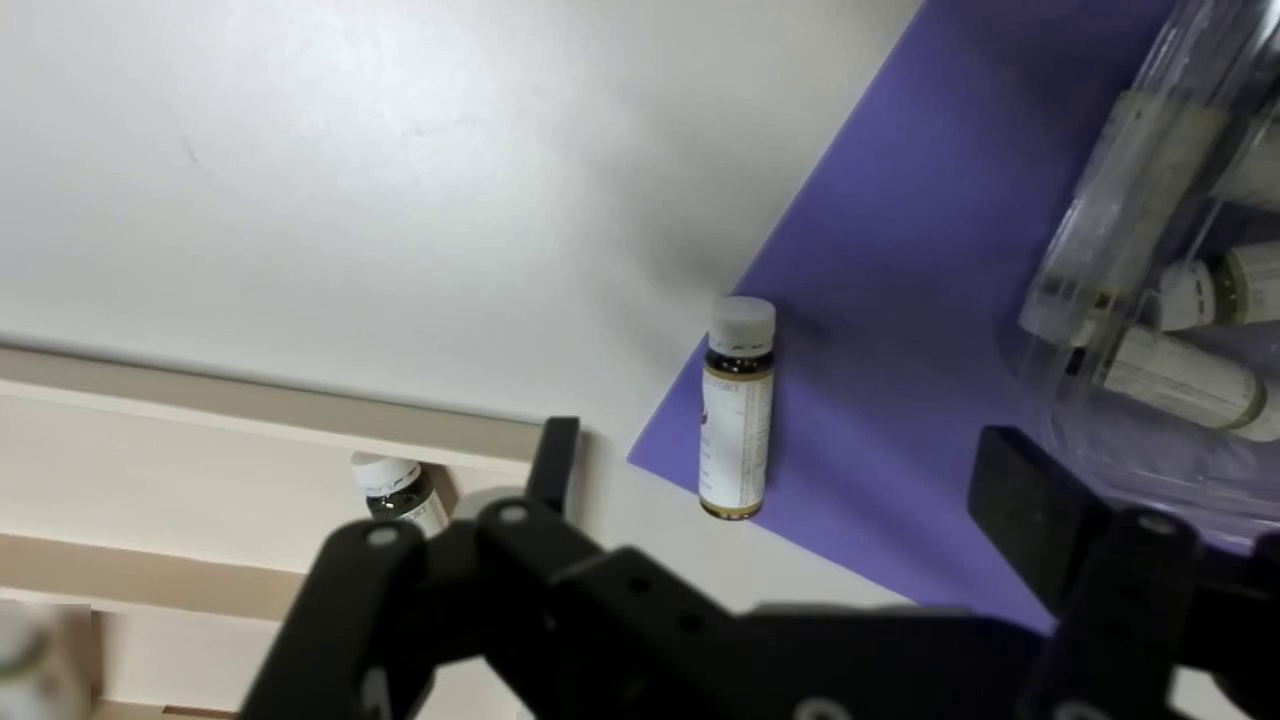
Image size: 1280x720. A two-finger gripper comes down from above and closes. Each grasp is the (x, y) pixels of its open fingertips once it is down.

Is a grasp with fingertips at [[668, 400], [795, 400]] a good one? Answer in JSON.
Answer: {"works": true}

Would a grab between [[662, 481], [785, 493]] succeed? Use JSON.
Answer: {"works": true}

